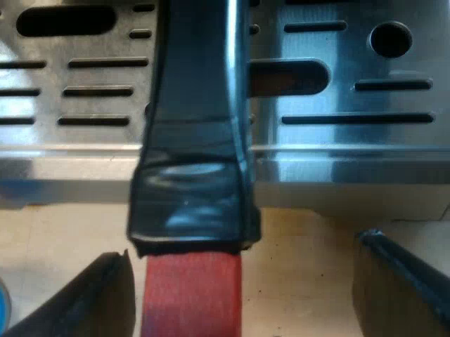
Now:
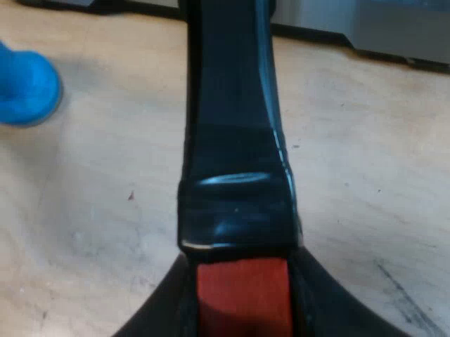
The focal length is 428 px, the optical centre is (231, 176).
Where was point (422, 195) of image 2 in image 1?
out of view
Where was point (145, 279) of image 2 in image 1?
out of view
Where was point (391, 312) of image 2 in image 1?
out of view
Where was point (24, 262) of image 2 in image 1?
out of view
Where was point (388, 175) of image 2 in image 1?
out of view
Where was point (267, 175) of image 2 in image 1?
moved
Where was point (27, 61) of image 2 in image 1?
out of view
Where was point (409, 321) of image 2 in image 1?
out of view
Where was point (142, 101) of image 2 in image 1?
hidden
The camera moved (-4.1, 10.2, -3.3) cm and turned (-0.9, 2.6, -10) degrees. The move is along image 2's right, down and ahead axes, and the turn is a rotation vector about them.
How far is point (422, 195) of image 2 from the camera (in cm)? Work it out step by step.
Match in image 1: out of view, so can't triangulate
Depth ~ 25.3 cm
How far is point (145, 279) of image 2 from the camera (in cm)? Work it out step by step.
Match in image 1: out of view, so can't triangulate
Depth ~ 24.6 cm
